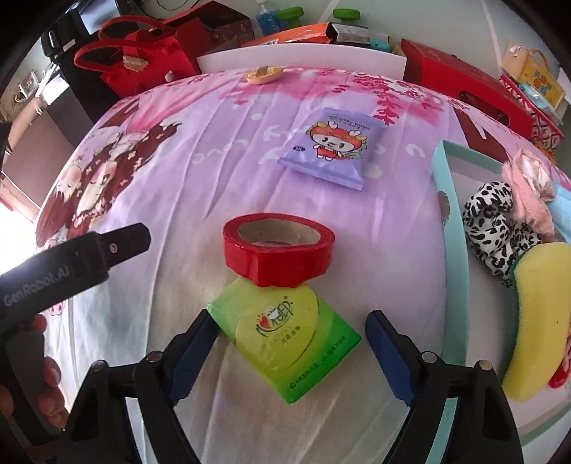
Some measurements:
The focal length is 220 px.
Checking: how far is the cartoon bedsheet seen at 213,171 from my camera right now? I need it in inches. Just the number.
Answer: 6.7
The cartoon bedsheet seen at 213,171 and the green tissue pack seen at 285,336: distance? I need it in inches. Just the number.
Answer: 5.7
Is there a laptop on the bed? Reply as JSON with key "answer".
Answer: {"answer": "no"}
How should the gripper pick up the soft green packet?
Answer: Pinch it gently by its sides so it doesn't get crushed.
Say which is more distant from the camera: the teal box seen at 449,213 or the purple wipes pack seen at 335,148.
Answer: purple wipes pack
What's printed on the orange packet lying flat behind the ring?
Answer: It's purple; a cartoon character
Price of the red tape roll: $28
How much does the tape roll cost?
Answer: The tape roll costs $28.
